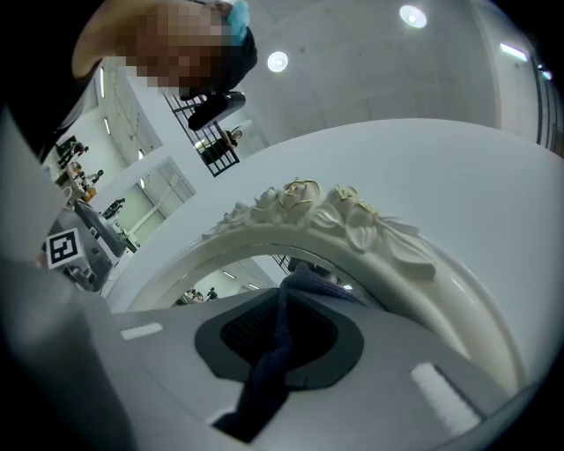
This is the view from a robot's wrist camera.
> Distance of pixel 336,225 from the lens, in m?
0.111 m
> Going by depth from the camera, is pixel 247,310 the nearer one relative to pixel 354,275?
yes
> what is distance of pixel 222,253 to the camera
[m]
0.225 m
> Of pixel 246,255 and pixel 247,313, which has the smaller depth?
pixel 247,313
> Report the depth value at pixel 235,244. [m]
0.213 m
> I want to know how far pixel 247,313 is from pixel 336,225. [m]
0.094 m
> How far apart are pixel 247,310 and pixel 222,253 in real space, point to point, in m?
0.177 m
